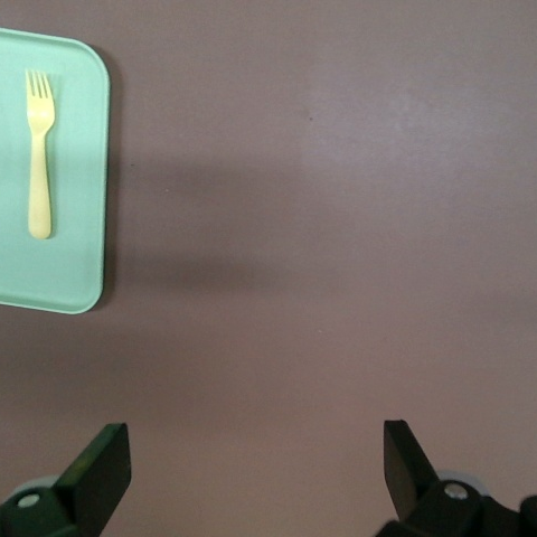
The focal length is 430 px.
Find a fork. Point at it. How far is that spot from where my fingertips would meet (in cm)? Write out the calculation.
Where the fingertips would meet: at (257, 427), depth ≈ 16.4 cm
Fork: at (38, 156), depth ≈ 41.7 cm
Forward = object depth − fingertip depth = 41.7 − 16.4 = 25.3 cm
Right of the fingertips ≈ -22.9 cm
Down from the fingertips ≈ -17.1 cm
Straight-line distance = √(forward² + right² + down²) = √(25.3² + (-22.9)² + (-17.1)²) = 38.2 cm
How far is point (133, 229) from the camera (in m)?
0.44
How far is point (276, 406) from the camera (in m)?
0.49
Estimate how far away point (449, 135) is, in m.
0.41
